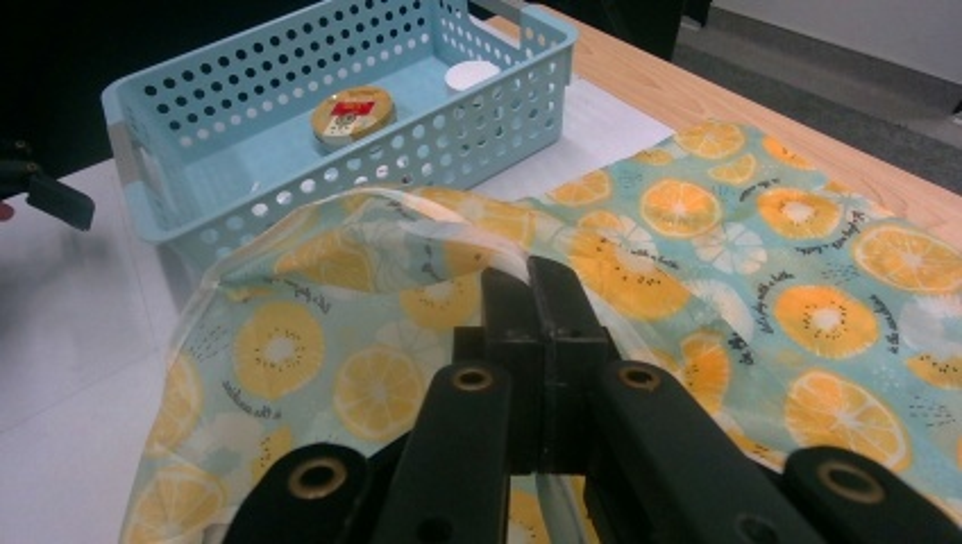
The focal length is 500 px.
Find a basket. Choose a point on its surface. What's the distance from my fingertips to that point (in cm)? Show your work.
Where the fingertips would meet: pixel (519, 300), depth ≈ 11.2 cm
Basket: pixel (225, 162), depth ≈ 42.3 cm
Ahead = object depth − fingertip depth = 42.3 − 11.2 = 31.1 cm
Right of the fingertips ≈ -22.8 cm
Down from the fingertips ≈ -10.1 cm
Straight-line distance = √(ahead² + right² + down²) = √(31.1² + (-22.8)² + (-10.1)²) = 39.9 cm
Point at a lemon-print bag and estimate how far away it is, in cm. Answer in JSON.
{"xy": [765, 289], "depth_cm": 27.7}
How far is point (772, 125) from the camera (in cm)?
40.1
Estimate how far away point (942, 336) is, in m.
0.246
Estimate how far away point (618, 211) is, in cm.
32.9
